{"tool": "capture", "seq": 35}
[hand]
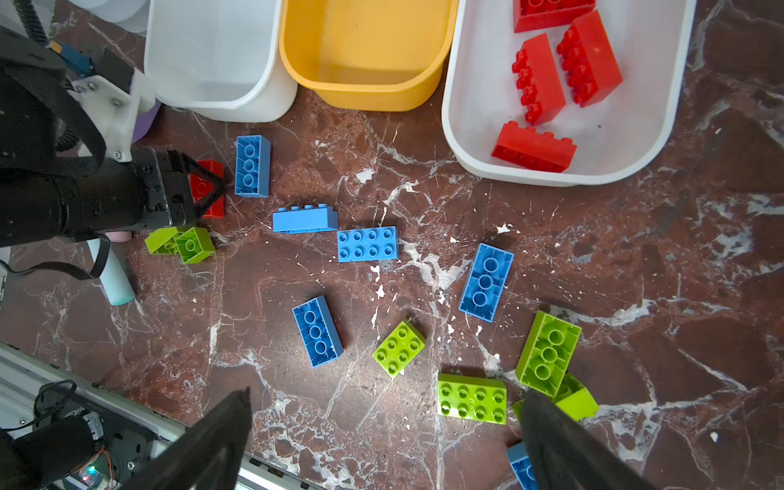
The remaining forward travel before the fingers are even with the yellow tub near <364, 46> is 311 mm.
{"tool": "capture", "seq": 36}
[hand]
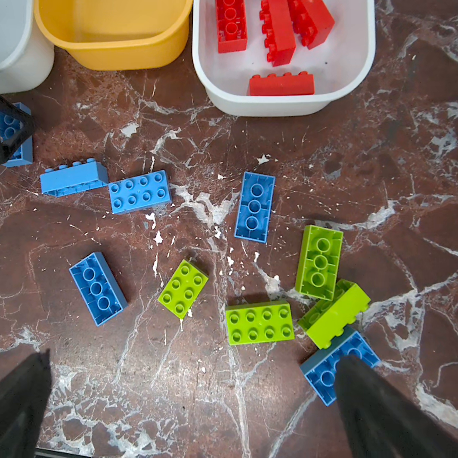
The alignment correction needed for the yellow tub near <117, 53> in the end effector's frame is 69 mm to the left and 80 mm up.
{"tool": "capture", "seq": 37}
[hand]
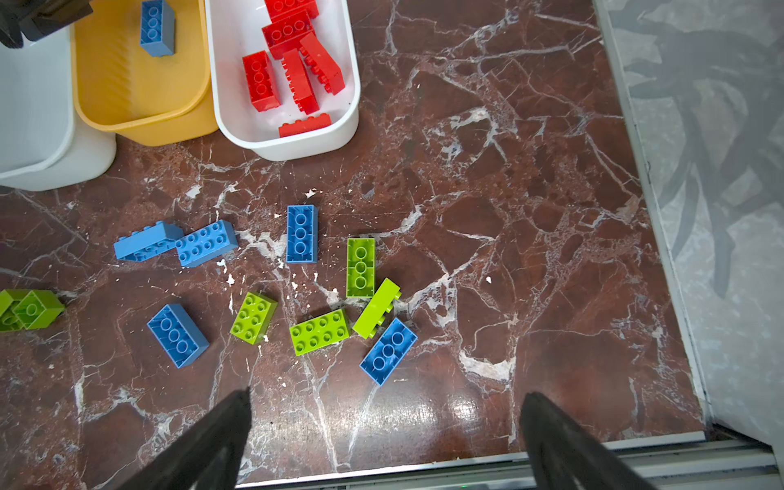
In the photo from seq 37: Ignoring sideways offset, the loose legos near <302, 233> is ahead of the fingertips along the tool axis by 248 mm.
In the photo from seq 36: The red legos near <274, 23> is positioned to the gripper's right.
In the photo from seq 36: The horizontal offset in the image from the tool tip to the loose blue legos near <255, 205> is 73 mm to the right.
